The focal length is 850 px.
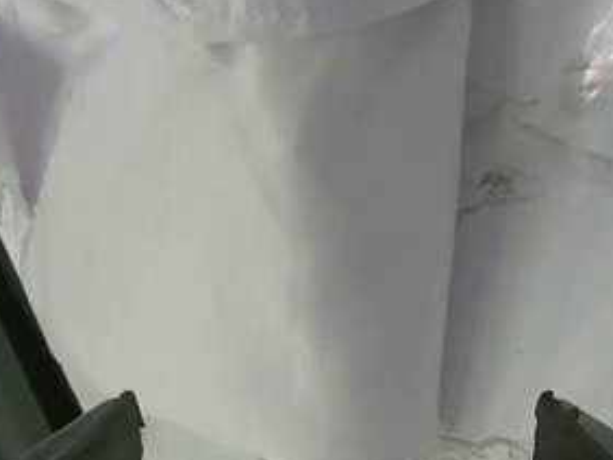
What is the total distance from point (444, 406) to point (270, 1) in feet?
0.379

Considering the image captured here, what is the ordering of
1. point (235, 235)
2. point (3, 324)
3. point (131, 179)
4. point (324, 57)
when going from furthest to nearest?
point (3, 324) → point (131, 179) → point (235, 235) → point (324, 57)

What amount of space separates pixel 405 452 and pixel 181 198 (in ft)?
0.277

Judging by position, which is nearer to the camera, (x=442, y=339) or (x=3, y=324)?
(x=442, y=339)

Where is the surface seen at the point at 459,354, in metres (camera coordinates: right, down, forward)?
(0.039, 0.032, 0.214)

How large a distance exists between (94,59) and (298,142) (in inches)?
2.82

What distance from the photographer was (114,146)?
215 mm

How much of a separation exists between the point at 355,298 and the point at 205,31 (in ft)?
0.211

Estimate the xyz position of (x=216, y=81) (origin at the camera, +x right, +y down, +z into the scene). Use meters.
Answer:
(-0.018, -0.030, 0.175)

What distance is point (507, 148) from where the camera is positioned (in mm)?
194

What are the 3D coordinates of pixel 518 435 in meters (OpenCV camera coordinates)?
(0.052, 0.051, 0.205)

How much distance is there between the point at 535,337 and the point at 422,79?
0.066 metres

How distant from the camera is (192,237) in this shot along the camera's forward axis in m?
0.202

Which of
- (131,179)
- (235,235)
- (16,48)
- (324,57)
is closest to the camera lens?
(324,57)

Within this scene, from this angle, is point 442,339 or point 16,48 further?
point 16,48

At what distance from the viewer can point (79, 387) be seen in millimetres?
383

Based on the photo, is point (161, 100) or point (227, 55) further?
point (161, 100)

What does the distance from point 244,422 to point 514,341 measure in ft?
0.233

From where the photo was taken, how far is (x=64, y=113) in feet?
0.768

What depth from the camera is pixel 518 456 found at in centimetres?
20.6

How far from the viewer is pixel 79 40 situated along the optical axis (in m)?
0.221

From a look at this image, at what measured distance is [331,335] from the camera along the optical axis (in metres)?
0.191

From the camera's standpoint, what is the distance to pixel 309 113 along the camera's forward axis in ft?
0.556
